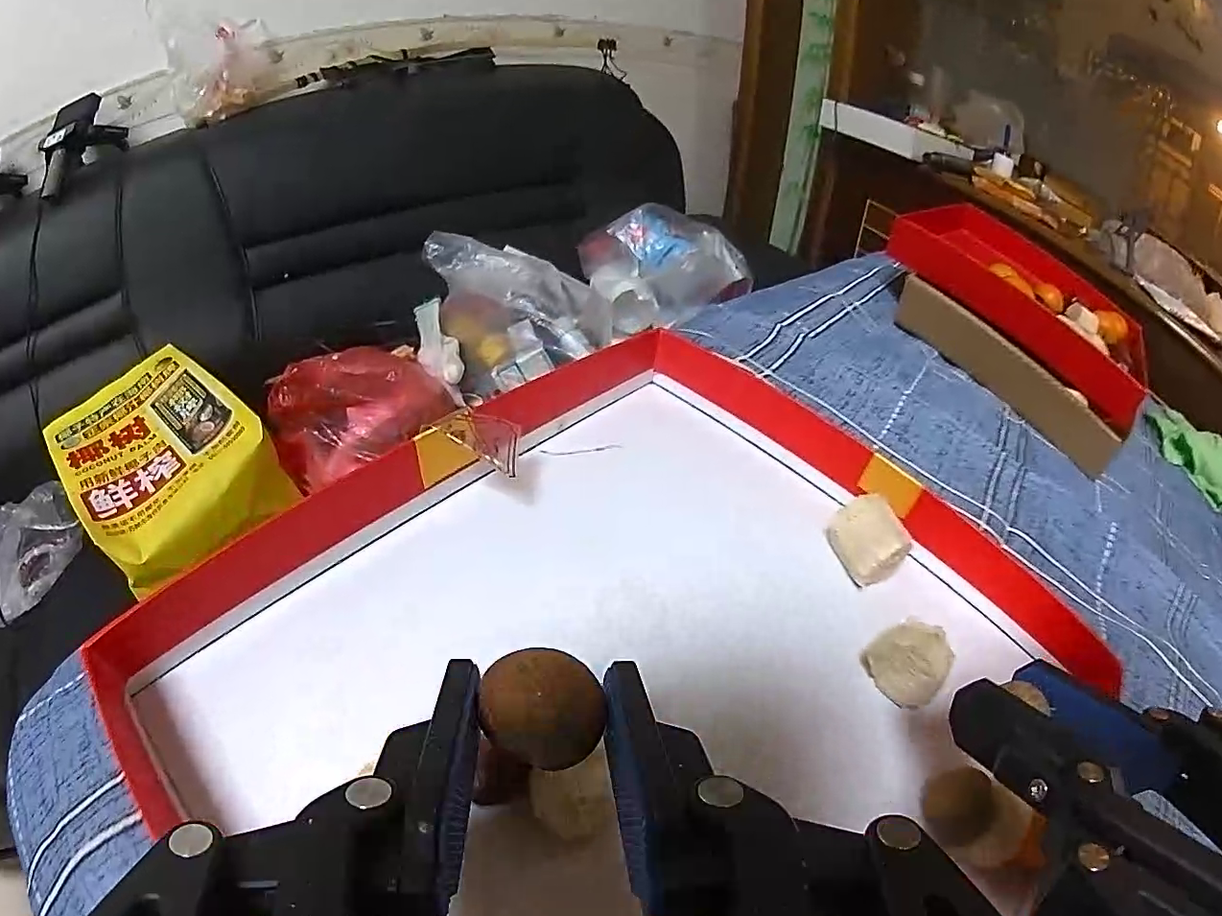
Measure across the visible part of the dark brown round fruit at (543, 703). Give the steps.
Physical size ~ 2.2 cm
Edges: (515, 755), (570, 656)
Size in pixels = sqrt((570 - 515)**2 + (755 - 656)**2) = 113 px
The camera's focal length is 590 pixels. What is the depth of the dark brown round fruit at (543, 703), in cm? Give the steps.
Distance = focal length * physical size / size in pixels = 590 * 2.2 / 113 = 11.5 cm
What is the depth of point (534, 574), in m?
0.191
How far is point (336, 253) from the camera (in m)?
0.833
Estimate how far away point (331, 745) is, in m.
0.147
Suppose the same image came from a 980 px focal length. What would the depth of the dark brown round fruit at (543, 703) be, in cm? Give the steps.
Distance = focal length * physical size / size in pixels = 980 * 2.2 / 113 = 19.1 cm
